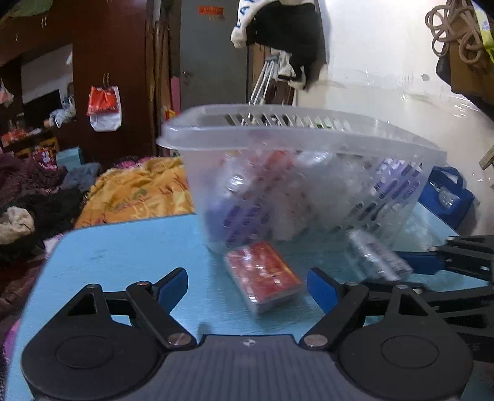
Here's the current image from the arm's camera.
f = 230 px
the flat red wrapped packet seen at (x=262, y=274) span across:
43 millimetres
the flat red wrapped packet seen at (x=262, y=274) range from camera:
174 millimetres
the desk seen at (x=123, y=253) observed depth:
223 millimetres
